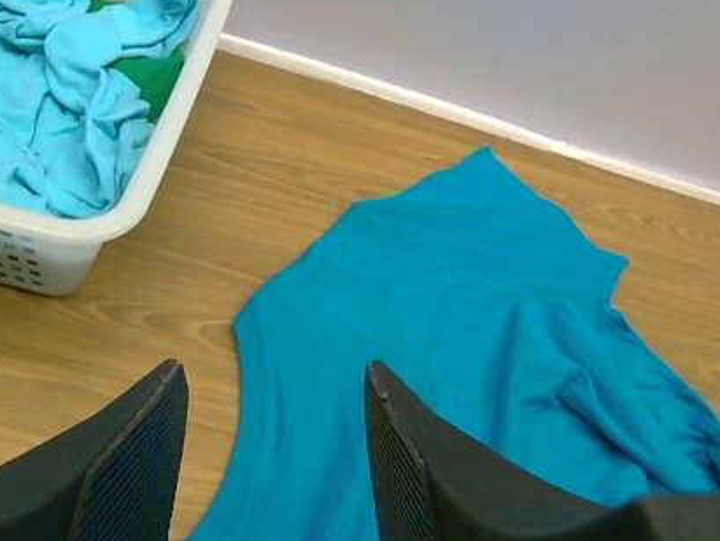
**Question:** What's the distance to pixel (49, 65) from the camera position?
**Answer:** 18.3 in

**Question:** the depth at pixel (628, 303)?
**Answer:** 23.2 in

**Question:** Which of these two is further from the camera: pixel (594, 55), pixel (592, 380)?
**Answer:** pixel (594, 55)

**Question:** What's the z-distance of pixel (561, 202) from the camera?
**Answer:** 25.7 in

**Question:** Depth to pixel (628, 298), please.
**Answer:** 23.3 in

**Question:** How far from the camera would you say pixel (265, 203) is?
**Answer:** 20.4 in

